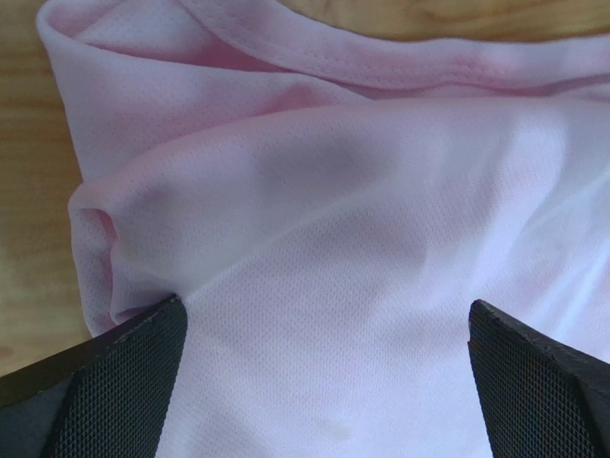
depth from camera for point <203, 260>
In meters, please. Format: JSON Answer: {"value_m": 0.135}
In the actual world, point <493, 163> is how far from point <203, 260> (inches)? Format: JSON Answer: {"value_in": 3.6}
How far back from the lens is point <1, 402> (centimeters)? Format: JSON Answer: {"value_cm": 7.4}
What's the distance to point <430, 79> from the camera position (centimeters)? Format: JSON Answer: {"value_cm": 15.0}
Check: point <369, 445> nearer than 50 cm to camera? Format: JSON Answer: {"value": true}
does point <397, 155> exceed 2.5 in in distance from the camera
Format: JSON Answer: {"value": true}
